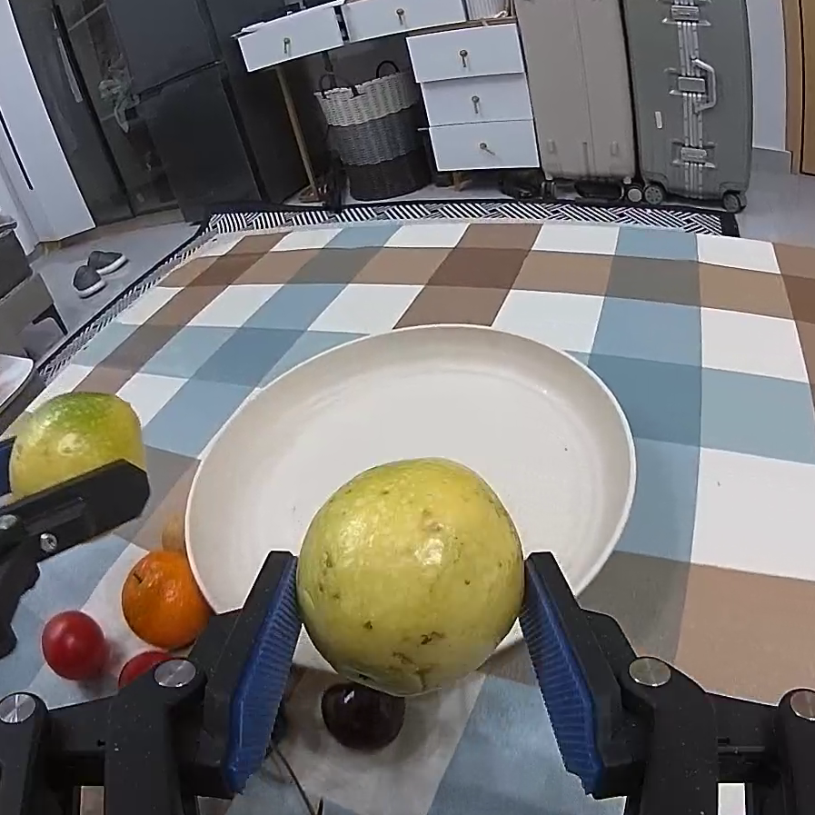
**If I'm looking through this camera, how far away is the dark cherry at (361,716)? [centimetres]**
About 19.0 centimetres.

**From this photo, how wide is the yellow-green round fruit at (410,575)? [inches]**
About 1.9 inches.

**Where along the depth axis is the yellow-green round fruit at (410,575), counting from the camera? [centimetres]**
About 10.2 centimetres.

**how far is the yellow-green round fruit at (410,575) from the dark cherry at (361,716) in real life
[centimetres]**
About 12.1 centimetres.

